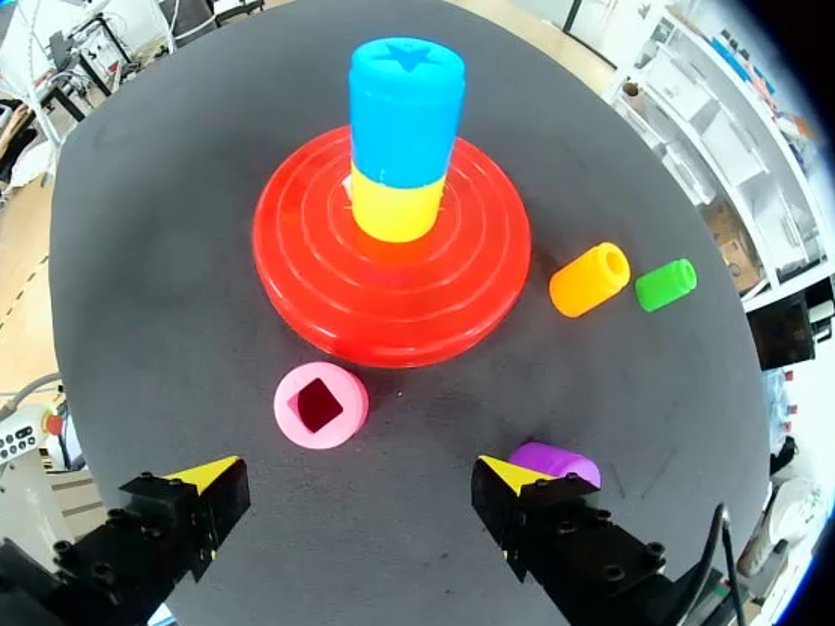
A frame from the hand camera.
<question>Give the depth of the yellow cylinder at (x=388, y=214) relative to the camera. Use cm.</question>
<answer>About 13.9 centimeters</answer>
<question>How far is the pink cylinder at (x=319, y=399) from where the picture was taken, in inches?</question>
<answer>About 4.8 inches</answer>
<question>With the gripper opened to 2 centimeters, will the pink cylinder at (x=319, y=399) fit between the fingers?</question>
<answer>No</answer>
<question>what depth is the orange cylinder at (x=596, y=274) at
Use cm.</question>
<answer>About 13.5 centimeters</answer>
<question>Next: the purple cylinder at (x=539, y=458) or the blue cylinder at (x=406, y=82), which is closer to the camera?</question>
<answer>The blue cylinder</answer>
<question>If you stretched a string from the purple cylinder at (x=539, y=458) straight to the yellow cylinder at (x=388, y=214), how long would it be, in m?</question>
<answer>About 0.142 meters</answer>
